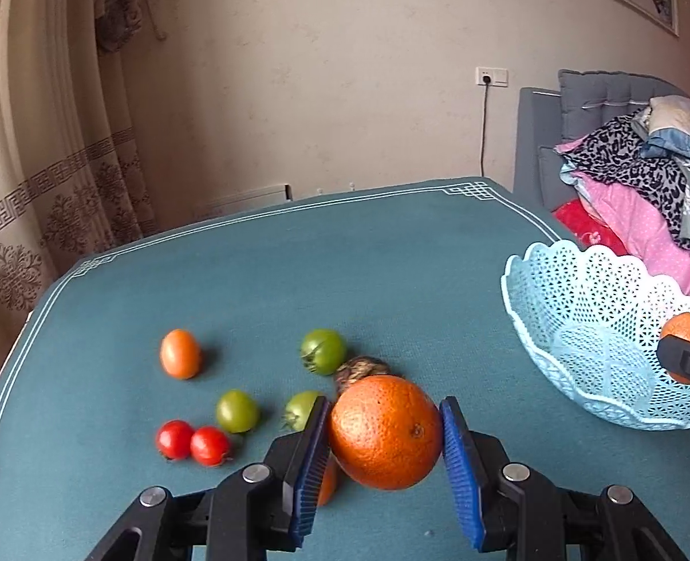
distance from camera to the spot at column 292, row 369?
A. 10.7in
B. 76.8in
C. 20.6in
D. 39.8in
A. 10.7in

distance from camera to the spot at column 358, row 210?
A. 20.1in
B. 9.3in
A. 20.1in

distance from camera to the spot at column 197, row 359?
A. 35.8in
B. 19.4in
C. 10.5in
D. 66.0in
C. 10.5in

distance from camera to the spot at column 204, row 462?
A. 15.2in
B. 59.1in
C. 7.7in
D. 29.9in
C. 7.7in

